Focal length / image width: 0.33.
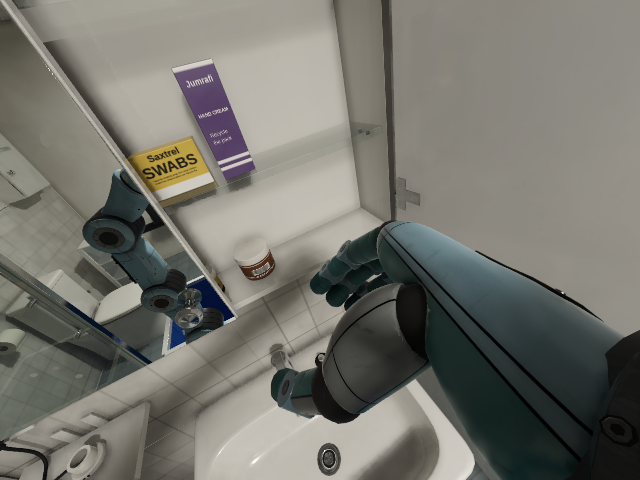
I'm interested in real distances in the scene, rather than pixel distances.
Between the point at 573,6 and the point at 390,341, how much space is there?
0.276 metres

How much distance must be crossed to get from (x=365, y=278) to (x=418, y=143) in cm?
22.7

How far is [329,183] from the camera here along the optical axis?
49.9 cm

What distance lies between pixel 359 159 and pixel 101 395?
0.778 m

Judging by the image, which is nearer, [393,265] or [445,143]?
[393,265]

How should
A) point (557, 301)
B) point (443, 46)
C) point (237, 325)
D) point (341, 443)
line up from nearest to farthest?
point (557, 301)
point (443, 46)
point (237, 325)
point (341, 443)

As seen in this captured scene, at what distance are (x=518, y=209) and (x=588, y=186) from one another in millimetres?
59

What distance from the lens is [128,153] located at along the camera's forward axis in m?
0.334

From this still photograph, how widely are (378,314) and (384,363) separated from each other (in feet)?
0.055

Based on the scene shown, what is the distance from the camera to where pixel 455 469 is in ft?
1.573

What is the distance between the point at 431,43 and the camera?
25.2cm

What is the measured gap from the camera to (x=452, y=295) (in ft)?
0.229

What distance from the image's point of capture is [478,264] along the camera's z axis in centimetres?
7.6

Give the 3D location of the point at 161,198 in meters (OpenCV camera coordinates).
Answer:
(-0.215, -0.056, 0.313)

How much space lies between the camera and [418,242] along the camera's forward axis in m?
0.102

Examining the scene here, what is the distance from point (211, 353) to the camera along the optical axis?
1.988ft

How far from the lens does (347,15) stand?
339 mm

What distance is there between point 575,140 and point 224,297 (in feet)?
1.460

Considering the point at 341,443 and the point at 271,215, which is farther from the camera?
the point at 341,443

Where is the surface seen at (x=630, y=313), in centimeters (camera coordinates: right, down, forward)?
(30.8, 7.3, 22.9)

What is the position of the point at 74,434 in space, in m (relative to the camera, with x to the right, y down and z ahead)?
(-0.567, 0.449, 0.532)

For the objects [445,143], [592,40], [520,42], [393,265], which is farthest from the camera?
[445,143]

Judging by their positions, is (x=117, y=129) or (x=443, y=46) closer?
(x=443, y=46)
